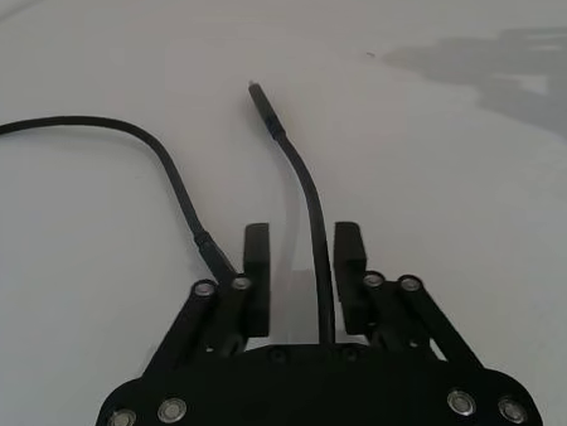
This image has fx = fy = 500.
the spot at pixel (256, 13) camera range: 33.5 cm.
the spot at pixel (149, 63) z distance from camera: 30.6 cm.
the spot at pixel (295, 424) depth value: 9.8 cm.
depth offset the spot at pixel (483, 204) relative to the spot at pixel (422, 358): 9.3 cm.
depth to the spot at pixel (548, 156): 21.7 cm.
